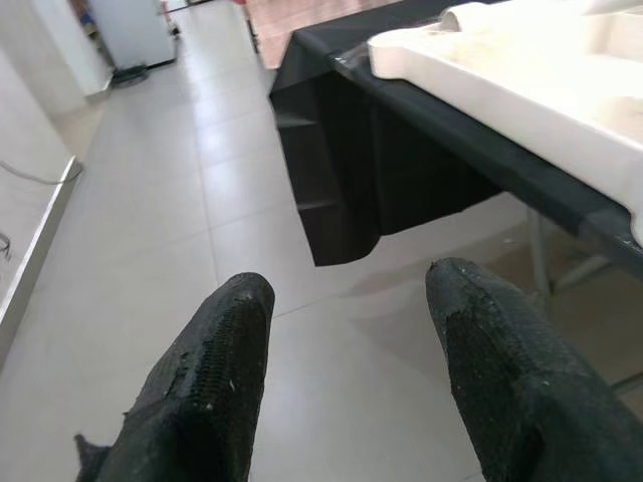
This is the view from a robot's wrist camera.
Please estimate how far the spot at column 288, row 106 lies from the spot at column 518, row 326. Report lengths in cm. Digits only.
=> 67.8
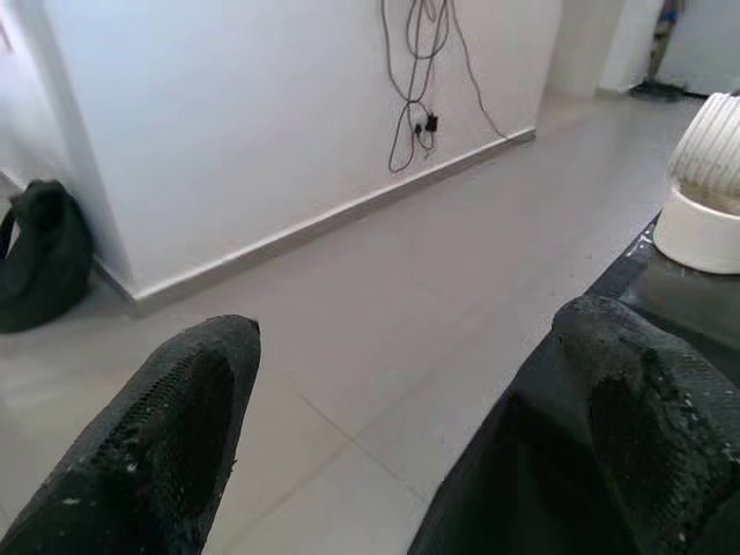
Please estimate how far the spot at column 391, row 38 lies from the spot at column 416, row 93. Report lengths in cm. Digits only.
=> 21.9
